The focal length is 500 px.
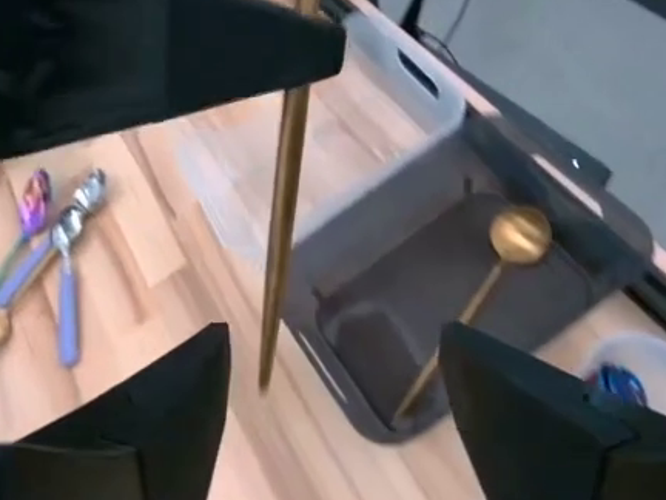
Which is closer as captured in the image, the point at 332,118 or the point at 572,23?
the point at 332,118

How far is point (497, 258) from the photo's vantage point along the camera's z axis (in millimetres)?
384

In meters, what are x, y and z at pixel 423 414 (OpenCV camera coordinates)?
(0.062, 0.114, 0.350)

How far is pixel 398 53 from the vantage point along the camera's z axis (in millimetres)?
405

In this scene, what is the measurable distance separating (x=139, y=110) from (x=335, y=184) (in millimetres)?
334

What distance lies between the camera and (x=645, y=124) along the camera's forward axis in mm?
1356

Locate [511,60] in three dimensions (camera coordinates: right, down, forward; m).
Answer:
(0.525, -0.559, 1.518)

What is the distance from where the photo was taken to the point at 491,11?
1.616 meters

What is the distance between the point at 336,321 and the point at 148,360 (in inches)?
6.51

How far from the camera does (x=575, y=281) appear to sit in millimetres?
364

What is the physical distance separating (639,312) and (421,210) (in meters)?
0.163

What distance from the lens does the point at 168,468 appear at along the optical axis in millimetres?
64

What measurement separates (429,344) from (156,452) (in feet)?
1.069

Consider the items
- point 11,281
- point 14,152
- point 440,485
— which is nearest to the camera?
point 14,152

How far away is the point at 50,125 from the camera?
114mm

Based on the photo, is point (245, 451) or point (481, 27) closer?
point (245, 451)

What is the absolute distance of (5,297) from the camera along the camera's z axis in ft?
1.521

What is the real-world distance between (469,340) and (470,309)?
286 mm

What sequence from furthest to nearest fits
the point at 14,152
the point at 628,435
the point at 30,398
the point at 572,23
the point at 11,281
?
1. the point at 572,23
2. the point at 11,281
3. the point at 30,398
4. the point at 14,152
5. the point at 628,435

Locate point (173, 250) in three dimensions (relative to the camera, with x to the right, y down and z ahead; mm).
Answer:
(-148, 1, 453)

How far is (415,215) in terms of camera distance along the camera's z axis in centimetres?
39.8

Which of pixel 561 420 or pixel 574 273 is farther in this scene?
pixel 574 273

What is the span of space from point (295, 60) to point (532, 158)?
26.3 cm
